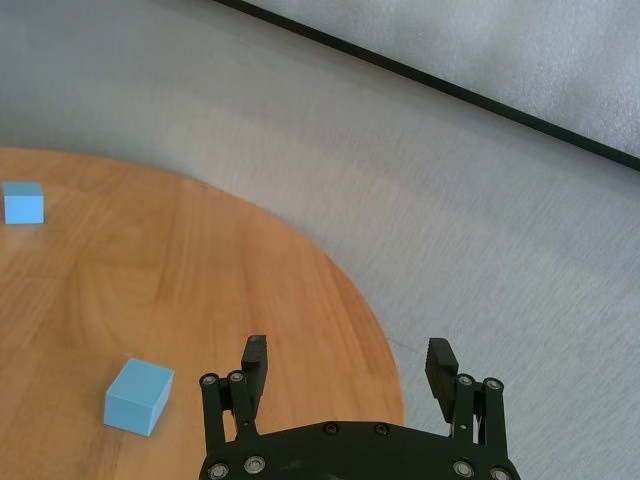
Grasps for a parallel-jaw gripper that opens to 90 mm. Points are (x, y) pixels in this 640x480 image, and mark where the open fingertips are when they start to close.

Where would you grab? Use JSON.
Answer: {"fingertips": [[98, 392], [178, 418]]}

